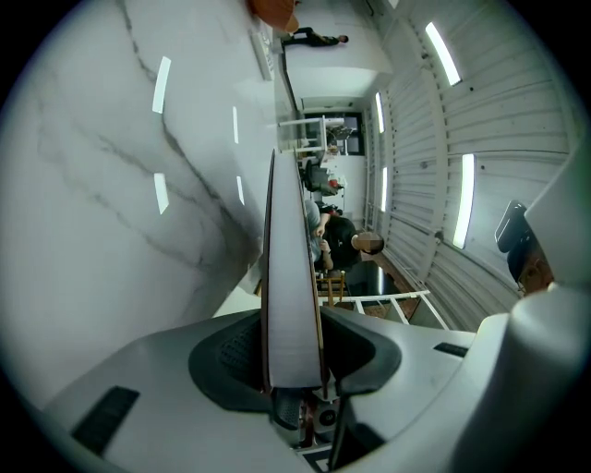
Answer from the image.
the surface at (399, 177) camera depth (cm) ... 329.3
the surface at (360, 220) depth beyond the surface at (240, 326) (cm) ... 469.1
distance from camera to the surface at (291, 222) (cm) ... 11.0
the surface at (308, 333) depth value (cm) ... 7.5
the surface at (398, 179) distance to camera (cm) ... 334.3
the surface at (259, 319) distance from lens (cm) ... 7.9
